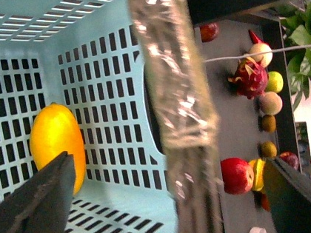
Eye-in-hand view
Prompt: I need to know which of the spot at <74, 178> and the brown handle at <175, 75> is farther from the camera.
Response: the spot at <74, 178>

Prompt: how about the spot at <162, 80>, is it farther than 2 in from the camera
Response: yep

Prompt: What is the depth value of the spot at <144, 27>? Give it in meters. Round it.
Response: ~0.08 m

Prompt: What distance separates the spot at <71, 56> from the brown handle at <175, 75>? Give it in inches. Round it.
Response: ~12 in

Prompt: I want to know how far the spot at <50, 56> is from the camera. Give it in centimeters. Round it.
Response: ~38 cm

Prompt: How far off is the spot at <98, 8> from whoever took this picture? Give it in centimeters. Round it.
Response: ~31 cm

